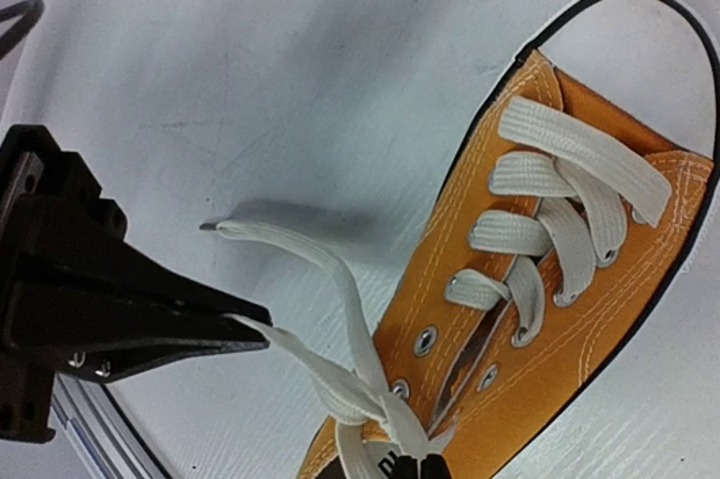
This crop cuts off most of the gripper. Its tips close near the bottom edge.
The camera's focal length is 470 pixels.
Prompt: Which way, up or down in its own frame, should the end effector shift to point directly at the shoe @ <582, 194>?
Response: Up.

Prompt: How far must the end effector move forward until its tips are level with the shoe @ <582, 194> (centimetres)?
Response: Roughly 4.9cm.

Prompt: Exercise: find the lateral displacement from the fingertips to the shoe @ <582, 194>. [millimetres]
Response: Right 40mm.

